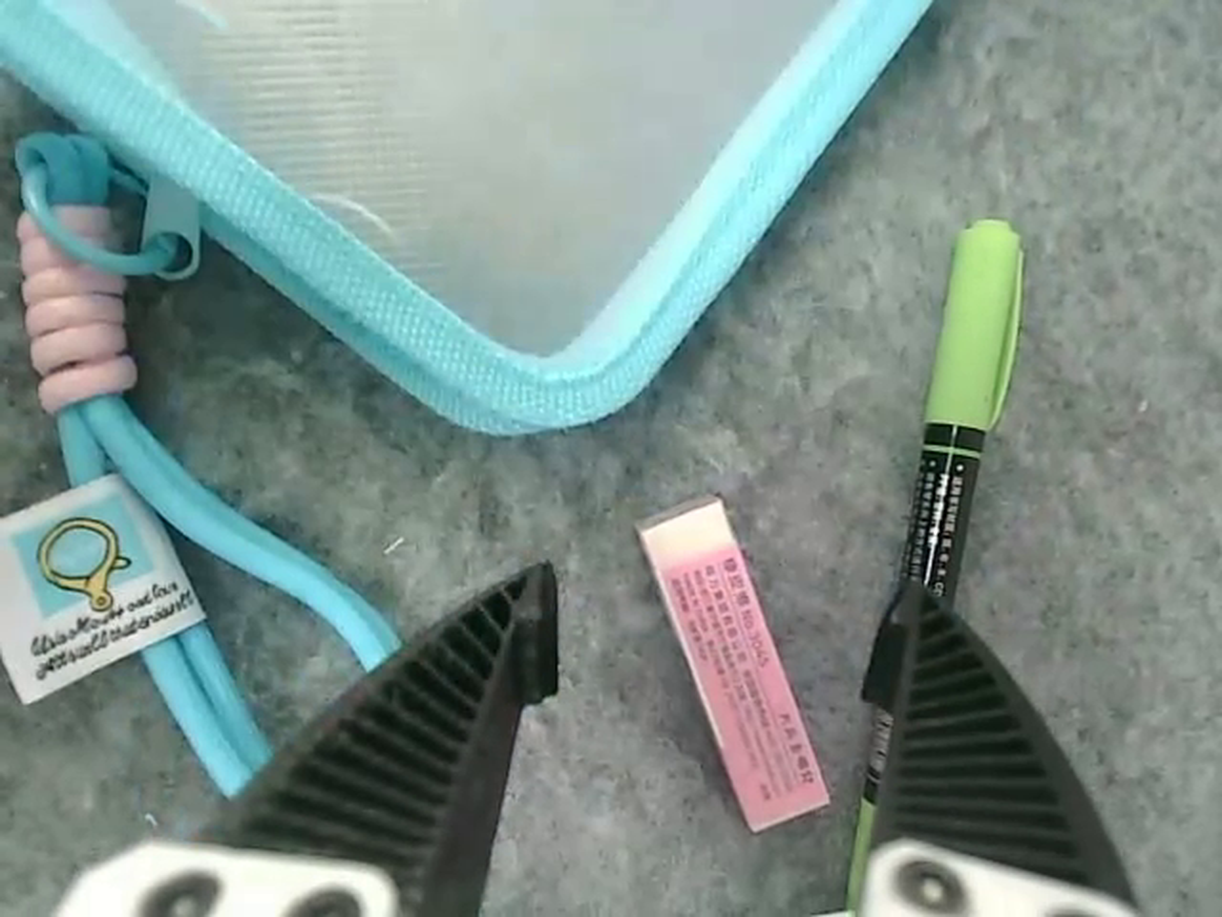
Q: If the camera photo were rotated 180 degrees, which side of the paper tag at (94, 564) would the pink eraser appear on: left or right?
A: left
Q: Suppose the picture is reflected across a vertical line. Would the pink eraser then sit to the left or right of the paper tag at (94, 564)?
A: left
